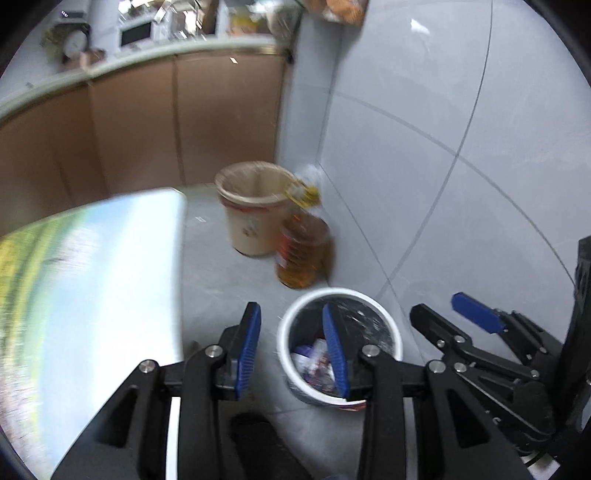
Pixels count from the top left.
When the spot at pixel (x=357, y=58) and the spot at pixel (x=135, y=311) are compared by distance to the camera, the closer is the spot at pixel (x=135, y=311).
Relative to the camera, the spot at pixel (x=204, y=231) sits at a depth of 93 centimeters.
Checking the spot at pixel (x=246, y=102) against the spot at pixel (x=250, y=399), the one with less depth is the spot at pixel (x=250, y=399).
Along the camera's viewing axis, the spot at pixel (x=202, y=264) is 80 centimeters out.
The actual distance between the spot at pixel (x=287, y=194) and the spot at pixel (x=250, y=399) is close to 54 centimeters.
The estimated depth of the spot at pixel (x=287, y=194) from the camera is 61 centimeters.
